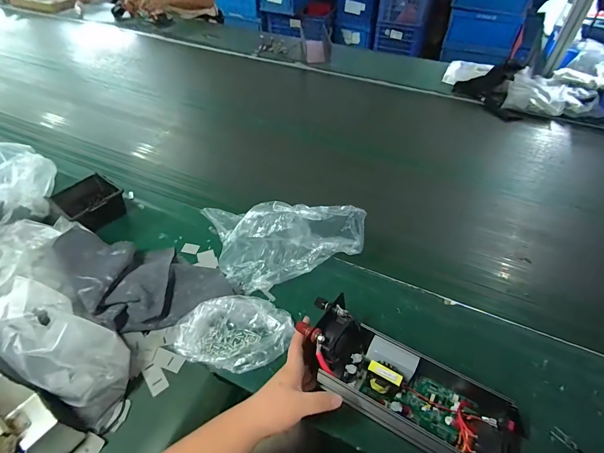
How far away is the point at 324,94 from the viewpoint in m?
1.473

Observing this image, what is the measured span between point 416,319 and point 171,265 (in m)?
0.456

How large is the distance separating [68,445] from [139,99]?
144.0cm

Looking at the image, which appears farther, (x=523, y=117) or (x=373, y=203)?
(x=373, y=203)

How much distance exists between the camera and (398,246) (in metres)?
1.465

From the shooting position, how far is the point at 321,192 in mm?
1628

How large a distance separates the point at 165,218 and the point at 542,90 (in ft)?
4.152

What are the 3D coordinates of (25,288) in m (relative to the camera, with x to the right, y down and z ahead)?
(-0.373, 0.085, 0.463)

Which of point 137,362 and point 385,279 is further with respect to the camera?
point 385,279

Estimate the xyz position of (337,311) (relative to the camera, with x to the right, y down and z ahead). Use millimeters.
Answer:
(51, 120, 467)

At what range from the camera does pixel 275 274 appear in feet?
2.052

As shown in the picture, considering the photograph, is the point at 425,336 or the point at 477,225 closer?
the point at 425,336

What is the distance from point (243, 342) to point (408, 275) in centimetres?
103.8

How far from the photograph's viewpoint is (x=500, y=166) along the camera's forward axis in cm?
112.2

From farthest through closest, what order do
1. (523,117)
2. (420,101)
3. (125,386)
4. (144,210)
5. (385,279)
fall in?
(420,101) → (523,117) → (144,210) → (385,279) → (125,386)

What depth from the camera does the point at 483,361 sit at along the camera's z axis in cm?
55.3

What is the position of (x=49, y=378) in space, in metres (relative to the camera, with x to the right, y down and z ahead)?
(-0.319, 0.194, 0.427)

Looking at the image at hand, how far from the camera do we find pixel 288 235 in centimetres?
69.3

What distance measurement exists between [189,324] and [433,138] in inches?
46.08

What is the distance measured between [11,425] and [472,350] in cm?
65.6

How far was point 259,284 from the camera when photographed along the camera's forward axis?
0.622 metres

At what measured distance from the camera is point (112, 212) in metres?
0.763

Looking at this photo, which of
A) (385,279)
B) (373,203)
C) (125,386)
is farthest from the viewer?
(373,203)
